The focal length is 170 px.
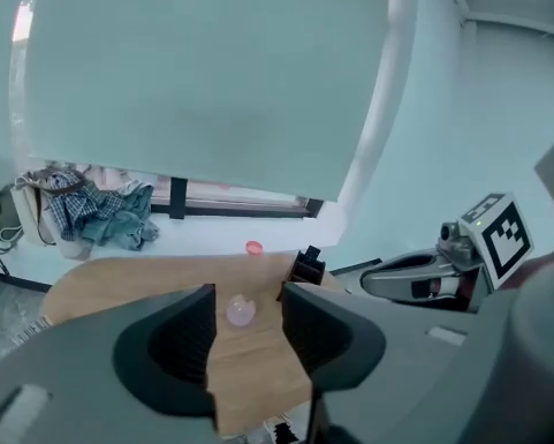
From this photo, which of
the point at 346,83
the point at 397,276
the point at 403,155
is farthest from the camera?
the point at 403,155

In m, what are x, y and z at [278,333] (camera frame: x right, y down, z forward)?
(0.011, 0.330, 0.482)

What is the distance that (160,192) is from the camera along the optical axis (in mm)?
780

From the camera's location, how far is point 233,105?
1.909 ft

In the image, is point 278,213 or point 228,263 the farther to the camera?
point 278,213

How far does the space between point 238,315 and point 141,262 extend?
0.357 m

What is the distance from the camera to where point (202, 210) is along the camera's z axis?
89.7 cm

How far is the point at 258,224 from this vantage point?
1.037 meters

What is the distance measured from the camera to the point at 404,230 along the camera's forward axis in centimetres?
154.1

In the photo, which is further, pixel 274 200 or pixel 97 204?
pixel 274 200

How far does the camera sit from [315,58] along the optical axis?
580 mm

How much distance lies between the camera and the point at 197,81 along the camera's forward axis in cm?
47.1

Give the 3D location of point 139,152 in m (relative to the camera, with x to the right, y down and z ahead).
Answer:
(-0.549, -0.270, 0.531)

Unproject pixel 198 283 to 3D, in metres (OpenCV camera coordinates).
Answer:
(-0.240, 0.199, 0.506)

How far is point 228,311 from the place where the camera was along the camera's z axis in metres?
0.463

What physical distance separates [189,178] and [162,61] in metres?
0.486

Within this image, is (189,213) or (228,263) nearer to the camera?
(228,263)

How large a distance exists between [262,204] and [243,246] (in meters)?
0.392

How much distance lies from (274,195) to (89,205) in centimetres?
104.2

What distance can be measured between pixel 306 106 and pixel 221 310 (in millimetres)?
873

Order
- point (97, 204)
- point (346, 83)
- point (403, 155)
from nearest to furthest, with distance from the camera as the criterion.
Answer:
point (97, 204) < point (346, 83) < point (403, 155)

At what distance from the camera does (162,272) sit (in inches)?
18.78

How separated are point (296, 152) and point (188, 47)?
64.5 cm
